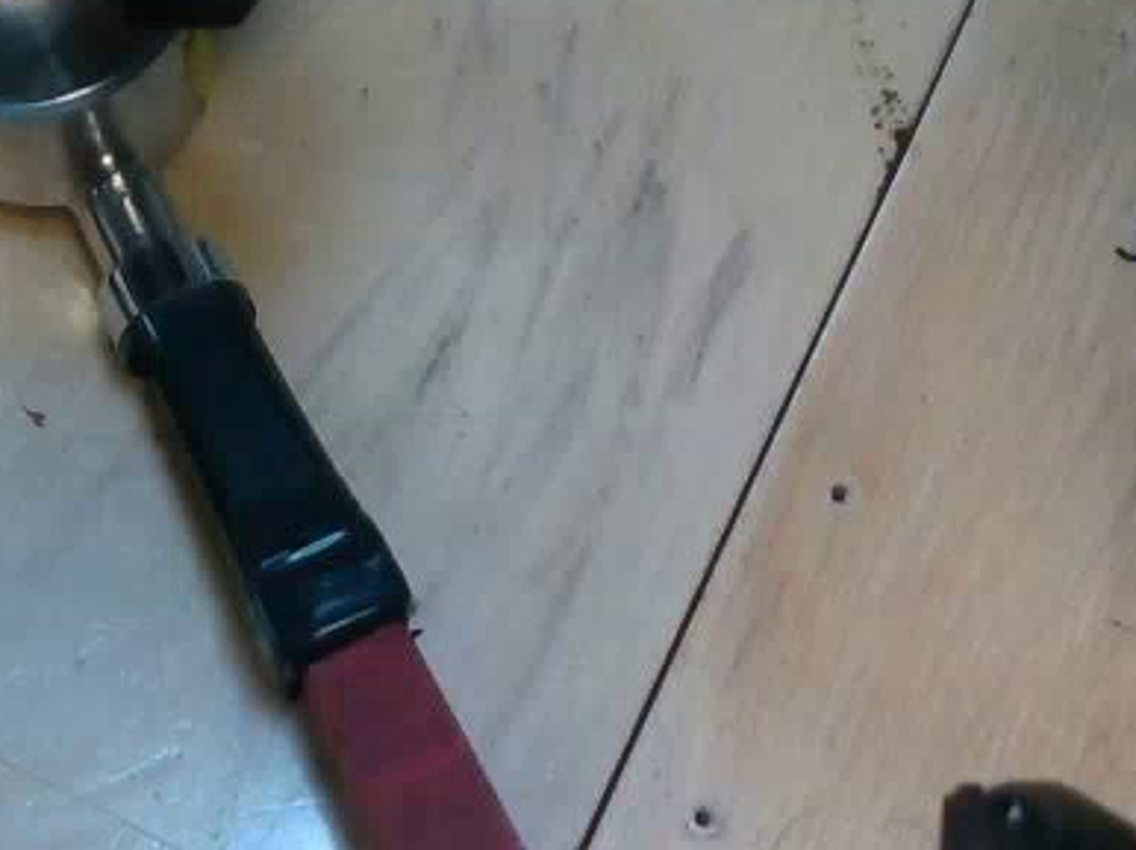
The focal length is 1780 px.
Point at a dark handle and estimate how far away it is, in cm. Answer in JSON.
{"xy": [319, 572], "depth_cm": 29.7}
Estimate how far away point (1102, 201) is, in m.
0.369
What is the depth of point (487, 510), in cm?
33.4
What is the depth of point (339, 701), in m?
0.293
